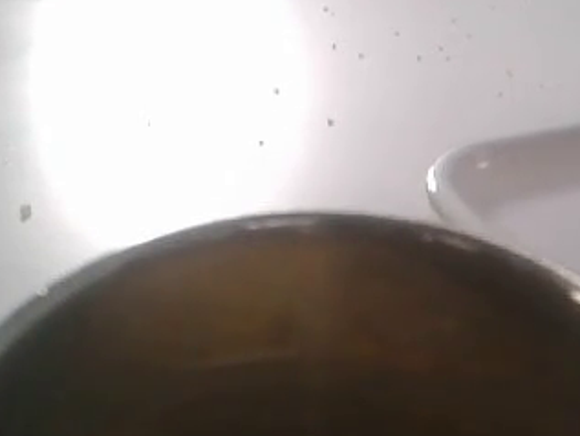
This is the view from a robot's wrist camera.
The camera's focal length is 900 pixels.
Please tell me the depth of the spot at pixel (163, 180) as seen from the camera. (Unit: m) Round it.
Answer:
Estimated at 0.28 meters.
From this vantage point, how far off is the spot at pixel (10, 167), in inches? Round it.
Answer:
11 inches from the camera.
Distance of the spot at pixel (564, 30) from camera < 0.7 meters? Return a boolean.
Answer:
true
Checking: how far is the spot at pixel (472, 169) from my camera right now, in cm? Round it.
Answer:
It's 28 centimeters away.
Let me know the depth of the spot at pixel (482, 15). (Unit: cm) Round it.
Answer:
Maybe 40 centimeters.
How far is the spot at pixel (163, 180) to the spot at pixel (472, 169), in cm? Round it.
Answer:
Approximately 9 centimeters.
